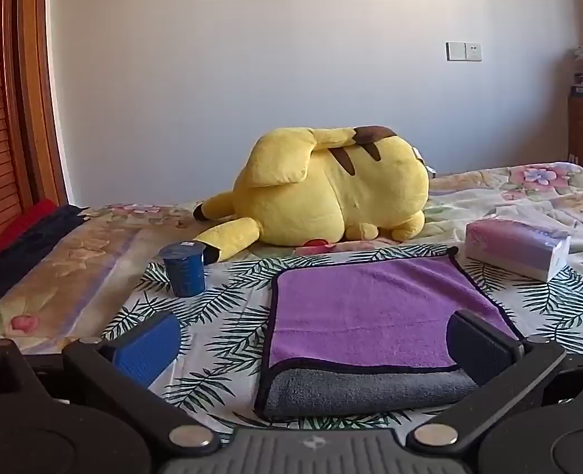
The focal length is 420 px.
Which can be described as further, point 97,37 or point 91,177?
point 91,177

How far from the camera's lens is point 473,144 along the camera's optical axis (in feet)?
5.577

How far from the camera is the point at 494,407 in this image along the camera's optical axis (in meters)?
0.067

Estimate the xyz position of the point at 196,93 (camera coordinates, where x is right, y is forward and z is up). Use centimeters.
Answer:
(-41.0, 165.4, 60.0)

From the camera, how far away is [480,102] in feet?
5.349

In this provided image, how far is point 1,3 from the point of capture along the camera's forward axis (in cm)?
64.3

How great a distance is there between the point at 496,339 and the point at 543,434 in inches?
1.71

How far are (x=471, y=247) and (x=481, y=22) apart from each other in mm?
1427

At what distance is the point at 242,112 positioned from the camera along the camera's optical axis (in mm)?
1682

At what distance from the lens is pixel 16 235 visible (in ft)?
2.383

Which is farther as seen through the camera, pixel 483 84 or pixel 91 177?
pixel 91 177

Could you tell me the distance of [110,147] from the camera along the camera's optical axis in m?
1.739

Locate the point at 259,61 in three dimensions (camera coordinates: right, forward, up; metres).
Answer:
(-0.141, 1.604, 0.723)

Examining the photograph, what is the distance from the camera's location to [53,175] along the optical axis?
5.452 ft

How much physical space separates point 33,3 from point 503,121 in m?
2.220

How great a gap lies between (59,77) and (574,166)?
82.12 inches

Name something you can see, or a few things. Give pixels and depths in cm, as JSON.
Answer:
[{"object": "tissue pack", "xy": [519, 247], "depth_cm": 52.8}, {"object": "purple towel", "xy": [368, 312], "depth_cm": 49.1}, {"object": "yellow plush toy", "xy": [329, 188], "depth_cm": 75.4}, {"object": "blue cup", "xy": [185, 270], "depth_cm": 55.9}, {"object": "leaf-print cloth", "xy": [224, 323], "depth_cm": 50.6}]

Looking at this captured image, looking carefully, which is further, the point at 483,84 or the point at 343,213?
the point at 483,84
